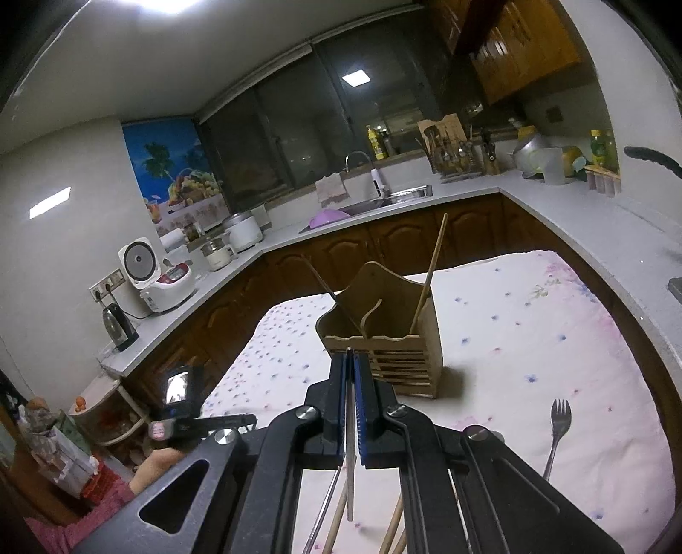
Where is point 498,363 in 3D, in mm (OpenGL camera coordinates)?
(222, -104, -328)

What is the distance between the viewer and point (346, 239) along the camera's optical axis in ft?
4.627

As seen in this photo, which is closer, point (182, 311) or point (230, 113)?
point (182, 311)

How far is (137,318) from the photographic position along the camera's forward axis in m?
1.208

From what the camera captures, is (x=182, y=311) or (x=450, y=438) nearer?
(x=450, y=438)

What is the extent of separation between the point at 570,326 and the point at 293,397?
485 mm

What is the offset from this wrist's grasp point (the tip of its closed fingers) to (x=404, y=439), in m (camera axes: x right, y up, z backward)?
(0.016, -0.008, 0.060)

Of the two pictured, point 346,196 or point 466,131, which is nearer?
point 466,131

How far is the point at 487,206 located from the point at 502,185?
0.136 meters

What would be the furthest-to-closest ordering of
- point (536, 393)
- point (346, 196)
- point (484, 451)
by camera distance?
point (346, 196)
point (536, 393)
point (484, 451)

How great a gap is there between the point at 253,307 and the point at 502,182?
1.537 meters

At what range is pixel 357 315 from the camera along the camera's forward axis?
1.258ft

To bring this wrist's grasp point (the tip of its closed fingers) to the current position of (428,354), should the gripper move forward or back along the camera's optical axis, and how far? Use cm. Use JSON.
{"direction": "forward", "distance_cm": 16.5}

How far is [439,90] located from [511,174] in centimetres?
81.7

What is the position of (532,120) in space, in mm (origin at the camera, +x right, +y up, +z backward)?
(1269, 1174, -1153)

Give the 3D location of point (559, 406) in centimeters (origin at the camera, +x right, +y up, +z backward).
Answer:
(26.2, -14.0, -22.1)

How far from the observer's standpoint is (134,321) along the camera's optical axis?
3.877 feet

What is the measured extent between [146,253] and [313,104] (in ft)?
5.332

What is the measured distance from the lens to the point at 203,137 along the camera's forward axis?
1942 millimetres

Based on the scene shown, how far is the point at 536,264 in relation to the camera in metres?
0.464

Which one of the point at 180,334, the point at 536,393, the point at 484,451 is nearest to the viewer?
the point at 484,451

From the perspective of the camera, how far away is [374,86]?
148.9cm

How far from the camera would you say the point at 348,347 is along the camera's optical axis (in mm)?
340

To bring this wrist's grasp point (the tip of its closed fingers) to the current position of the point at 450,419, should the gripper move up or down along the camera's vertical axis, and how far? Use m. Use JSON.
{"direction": "down", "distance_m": 0.126}

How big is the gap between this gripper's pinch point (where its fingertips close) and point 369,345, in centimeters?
19.6

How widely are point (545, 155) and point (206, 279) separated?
189.6 centimetres

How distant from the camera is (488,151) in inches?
47.57
